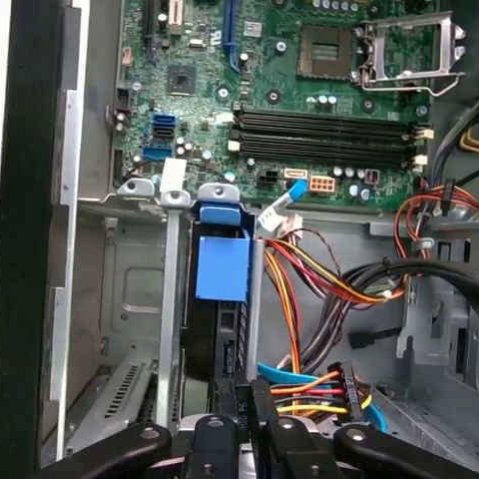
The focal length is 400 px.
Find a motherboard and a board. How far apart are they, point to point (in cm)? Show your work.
Motherboard: pixel (243, 89), depth ≈ 30.5 cm
Board: pixel (268, 25), depth ≈ 30.6 cm
Offset across the image ≈ 5.4 cm
Depth offset = 30.6 - 30.5 = 0.1 cm
Distance = sqrt(offset across the image^2 + depth offset^2) = sqrt(5.4^2 + 0.1^2) = 5.4 cm
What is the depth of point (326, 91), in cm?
30.7
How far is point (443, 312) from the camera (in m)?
0.270
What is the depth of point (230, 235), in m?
0.167
